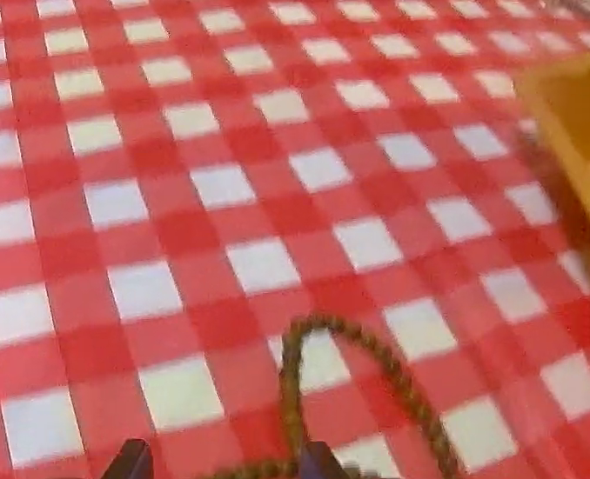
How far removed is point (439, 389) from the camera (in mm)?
262

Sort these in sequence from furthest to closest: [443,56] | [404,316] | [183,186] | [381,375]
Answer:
[443,56], [183,186], [404,316], [381,375]

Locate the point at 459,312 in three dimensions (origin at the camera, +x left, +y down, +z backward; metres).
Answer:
(-0.076, 0.033, -0.293)

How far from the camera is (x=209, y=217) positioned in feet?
1.01

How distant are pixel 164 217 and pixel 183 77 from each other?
12.2 cm

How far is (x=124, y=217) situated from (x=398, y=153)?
0.16m

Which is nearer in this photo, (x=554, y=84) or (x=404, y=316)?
(x=404, y=316)

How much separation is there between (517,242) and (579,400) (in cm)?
9.4

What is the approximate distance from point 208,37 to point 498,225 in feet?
0.75

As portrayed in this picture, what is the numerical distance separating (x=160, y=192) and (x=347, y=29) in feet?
0.72

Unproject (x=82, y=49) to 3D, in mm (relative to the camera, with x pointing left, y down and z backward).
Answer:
(136, -126, -396)

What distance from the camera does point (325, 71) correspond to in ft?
1.35

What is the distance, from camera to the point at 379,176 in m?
0.35

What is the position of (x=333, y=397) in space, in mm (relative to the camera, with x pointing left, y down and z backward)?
(-16, 62, -251)

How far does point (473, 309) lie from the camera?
11.57 inches

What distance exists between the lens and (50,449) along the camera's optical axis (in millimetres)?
213

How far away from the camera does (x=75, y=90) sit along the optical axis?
0.36 metres

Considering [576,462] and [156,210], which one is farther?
[156,210]

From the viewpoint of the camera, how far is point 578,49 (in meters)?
0.51

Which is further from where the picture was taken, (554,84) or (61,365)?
(554,84)

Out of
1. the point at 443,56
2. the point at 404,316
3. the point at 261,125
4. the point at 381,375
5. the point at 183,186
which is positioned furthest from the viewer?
the point at 443,56

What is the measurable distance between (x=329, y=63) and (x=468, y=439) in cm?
26.6

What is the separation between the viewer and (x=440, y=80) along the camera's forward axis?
0.43 m
